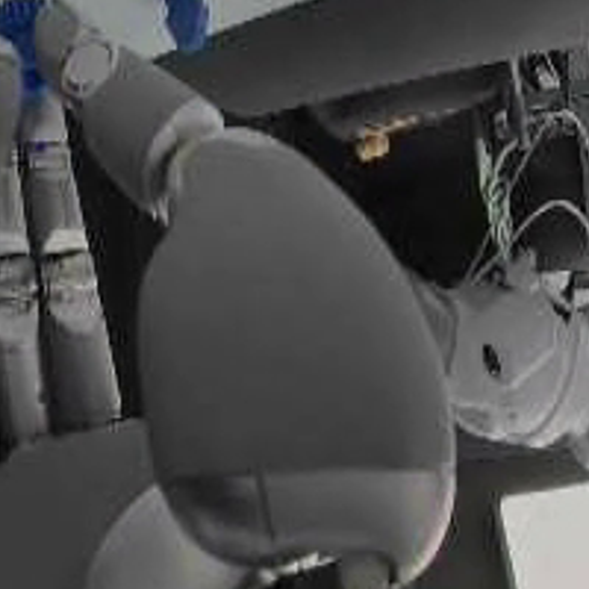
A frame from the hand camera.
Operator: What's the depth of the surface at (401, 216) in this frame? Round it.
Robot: The depth is 2.69 m.
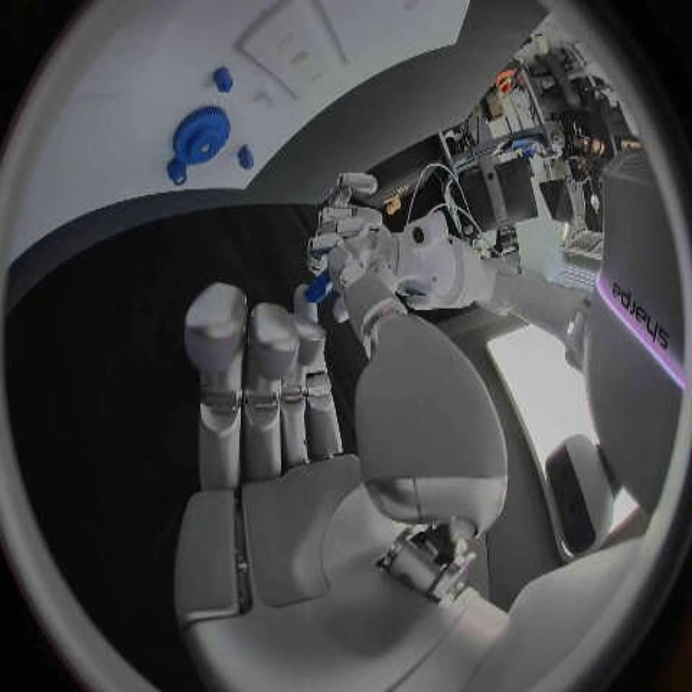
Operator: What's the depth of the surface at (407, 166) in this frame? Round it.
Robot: The depth is 0.99 m.
